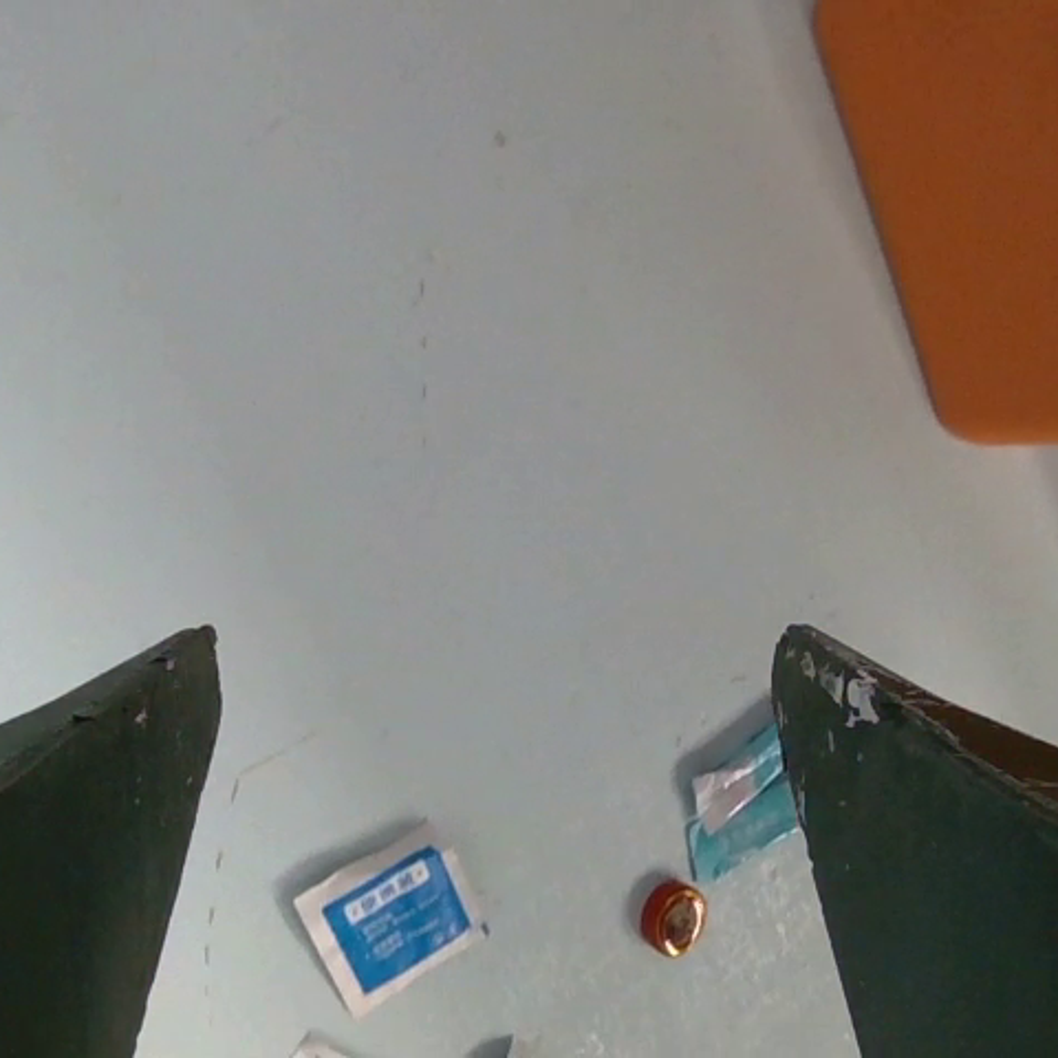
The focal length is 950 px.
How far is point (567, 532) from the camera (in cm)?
32.0
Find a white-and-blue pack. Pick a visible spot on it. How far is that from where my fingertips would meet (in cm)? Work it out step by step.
Where the fingertips would meet: at (492, 652), depth ≈ 14.9 cm
White-and-blue pack: at (389, 915), depth ≈ 28.7 cm
Ahead = object depth − fingertip depth = 28.7 − 14.9 = 13.8 cm
Right of the fingertips ≈ -3.3 cm
Down from the fingertips ≈ 9.8 cm
Distance = √(ahead² + right² + down²) = √(13.8² + (-3.3)² + 9.8²) = 17.2 cm
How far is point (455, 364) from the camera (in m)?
0.296
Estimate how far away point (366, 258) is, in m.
0.279
